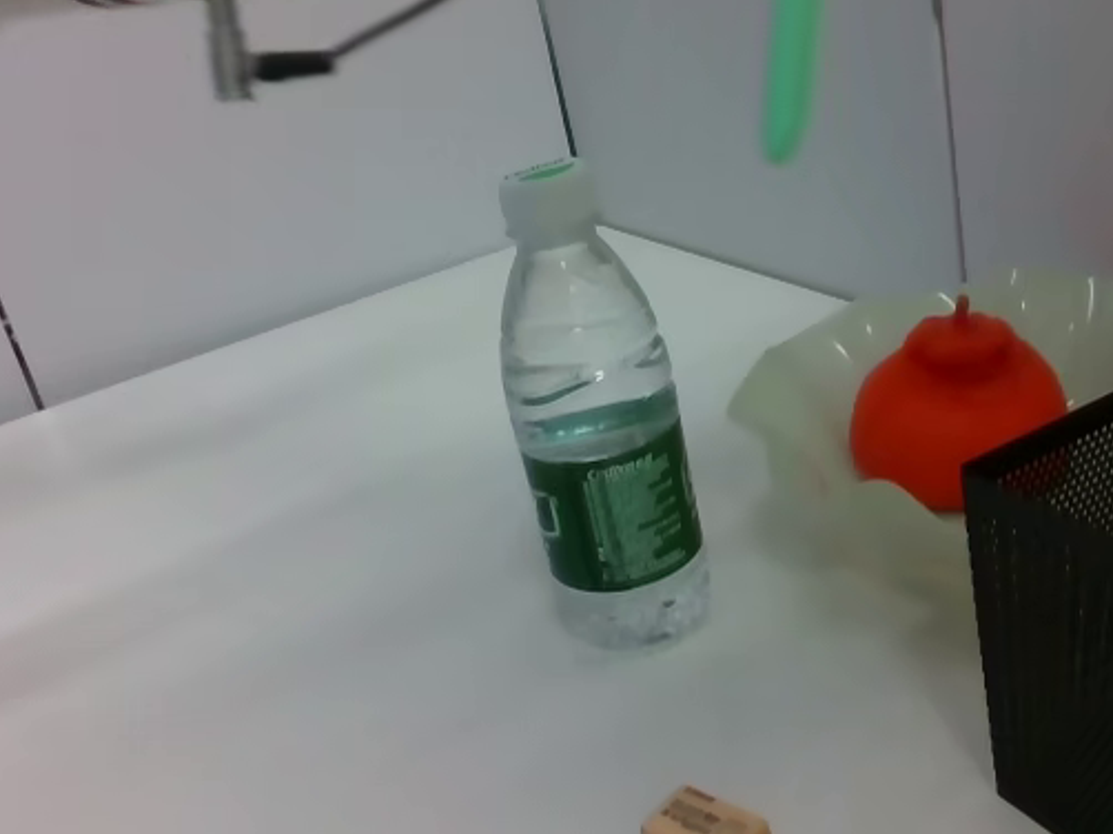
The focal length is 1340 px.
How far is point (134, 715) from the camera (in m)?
0.52
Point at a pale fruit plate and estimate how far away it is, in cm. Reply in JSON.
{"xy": [1109, 331], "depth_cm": 58.7}
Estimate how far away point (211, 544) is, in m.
0.64
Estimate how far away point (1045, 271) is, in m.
0.61
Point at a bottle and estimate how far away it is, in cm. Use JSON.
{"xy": [586, 367], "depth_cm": 45.2}
